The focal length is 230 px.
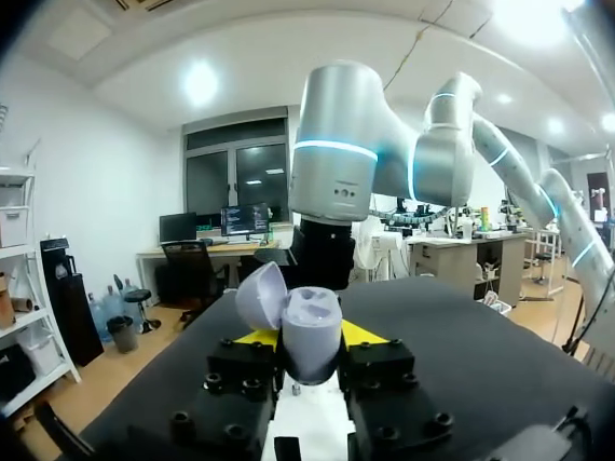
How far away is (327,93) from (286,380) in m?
0.35

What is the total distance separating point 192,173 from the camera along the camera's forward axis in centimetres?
309.0

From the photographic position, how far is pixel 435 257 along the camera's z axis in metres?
1.40

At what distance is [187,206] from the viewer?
3.13 meters

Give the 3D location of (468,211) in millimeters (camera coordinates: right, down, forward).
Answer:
(1738, -221, 2000)

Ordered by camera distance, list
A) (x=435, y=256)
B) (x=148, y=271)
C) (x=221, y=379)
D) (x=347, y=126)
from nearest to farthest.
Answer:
(x=221, y=379), (x=347, y=126), (x=435, y=256), (x=148, y=271)

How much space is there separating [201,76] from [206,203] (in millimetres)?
1850

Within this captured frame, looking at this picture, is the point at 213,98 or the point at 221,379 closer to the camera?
the point at 221,379

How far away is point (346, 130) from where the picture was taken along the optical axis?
0.21m

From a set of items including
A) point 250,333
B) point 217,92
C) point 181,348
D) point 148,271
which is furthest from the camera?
point 148,271

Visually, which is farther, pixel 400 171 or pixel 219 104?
pixel 219 104

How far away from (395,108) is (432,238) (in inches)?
79.13

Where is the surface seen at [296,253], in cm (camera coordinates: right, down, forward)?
(-1.3, 2.6, 26.2)

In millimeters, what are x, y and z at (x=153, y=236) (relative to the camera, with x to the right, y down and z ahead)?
(-2050, 74, 2529)

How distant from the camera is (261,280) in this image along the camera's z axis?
9.8cm

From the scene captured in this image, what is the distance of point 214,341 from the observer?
1.214 feet

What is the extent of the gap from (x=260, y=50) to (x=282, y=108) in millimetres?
1262

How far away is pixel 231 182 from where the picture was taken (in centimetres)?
305.5

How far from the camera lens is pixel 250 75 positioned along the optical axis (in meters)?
1.94

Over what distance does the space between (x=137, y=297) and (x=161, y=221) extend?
113.9cm

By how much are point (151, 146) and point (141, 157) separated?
0.26m

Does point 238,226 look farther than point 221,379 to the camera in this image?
Yes

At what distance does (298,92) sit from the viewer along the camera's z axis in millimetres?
2420
